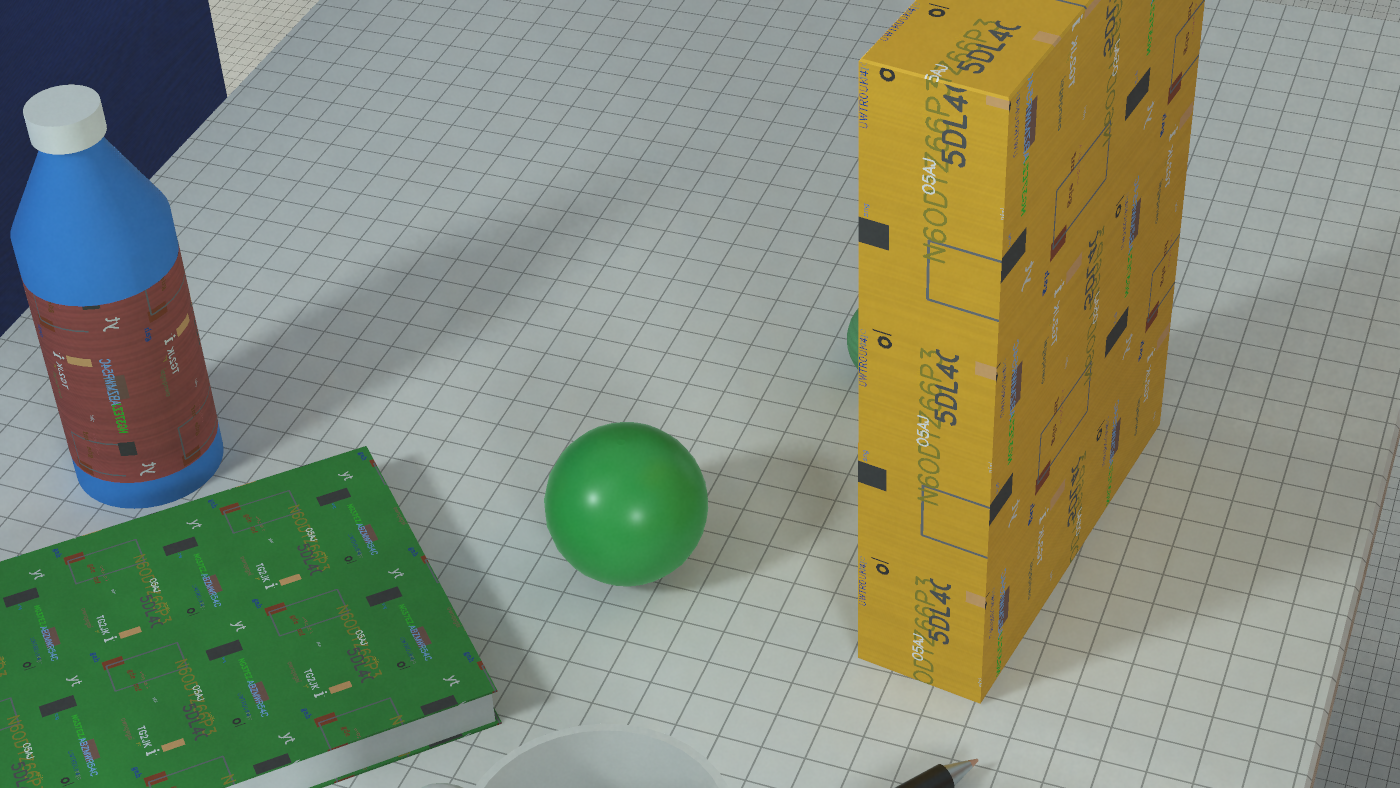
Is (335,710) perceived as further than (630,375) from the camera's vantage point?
No

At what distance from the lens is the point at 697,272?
1159 millimetres

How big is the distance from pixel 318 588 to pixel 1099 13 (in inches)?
15.34

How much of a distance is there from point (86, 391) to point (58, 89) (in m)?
0.128

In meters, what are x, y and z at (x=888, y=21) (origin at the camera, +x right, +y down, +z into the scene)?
(0.103, -0.204, 1.326)

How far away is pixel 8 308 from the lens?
1.479 m

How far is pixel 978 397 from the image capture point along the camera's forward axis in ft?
2.764

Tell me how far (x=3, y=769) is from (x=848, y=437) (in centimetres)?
38.1

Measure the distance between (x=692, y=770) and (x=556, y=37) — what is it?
630 millimetres

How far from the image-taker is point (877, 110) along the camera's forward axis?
790mm

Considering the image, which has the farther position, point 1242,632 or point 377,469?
point 377,469

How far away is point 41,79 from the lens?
4.799ft

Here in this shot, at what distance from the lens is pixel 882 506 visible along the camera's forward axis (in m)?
0.900

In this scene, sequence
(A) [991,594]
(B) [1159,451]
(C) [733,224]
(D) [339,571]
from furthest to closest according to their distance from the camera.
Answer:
(C) [733,224] > (B) [1159,451] > (D) [339,571] > (A) [991,594]

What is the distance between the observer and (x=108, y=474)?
1.035 metres

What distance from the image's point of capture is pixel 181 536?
3.291 feet

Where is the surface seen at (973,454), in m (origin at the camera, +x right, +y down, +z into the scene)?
(0.097, 0.021, 0.860)

